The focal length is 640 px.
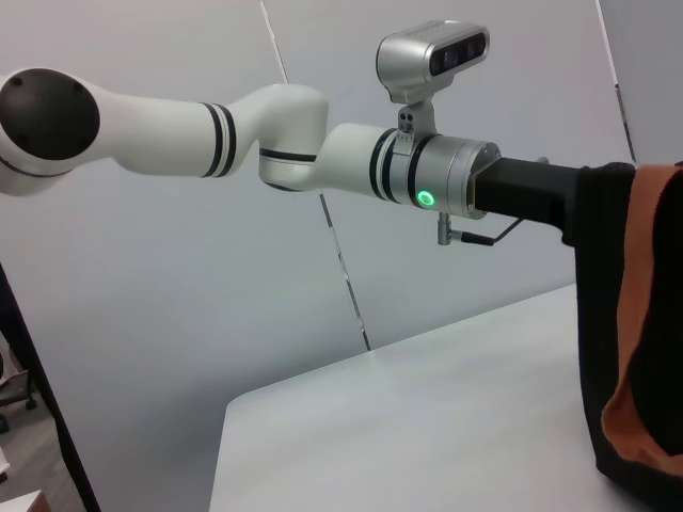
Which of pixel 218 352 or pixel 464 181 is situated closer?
pixel 464 181

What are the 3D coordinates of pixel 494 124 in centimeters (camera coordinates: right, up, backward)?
(18.7, 17.1, -82.9)

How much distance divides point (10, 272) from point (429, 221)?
0.522 m

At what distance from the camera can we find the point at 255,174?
0.809m

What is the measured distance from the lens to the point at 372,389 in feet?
2.303

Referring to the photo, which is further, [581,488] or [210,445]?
[210,445]

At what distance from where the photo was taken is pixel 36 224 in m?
0.788

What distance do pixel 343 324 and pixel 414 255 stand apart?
130 mm

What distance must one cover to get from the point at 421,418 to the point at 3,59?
0.619 m

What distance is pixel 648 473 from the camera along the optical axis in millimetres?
379

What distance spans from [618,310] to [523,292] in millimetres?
464

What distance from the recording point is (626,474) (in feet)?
1.304

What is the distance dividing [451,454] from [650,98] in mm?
526

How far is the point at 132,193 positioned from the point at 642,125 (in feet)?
2.103

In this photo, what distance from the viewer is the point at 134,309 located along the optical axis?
813 millimetres

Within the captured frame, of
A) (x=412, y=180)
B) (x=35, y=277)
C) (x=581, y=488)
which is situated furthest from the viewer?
(x=35, y=277)

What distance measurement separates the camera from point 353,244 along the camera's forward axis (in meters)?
0.833

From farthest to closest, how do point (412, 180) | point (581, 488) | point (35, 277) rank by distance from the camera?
point (35, 277), point (412, 180), point (581, 488)

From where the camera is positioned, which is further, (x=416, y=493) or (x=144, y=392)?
(x=144, y=392)

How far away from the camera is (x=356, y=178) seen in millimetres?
546

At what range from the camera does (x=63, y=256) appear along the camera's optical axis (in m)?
0.796

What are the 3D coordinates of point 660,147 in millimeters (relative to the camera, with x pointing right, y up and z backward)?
(381, 135, -800)

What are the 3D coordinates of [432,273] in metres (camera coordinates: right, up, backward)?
(0.110, -0.021, -0.847)
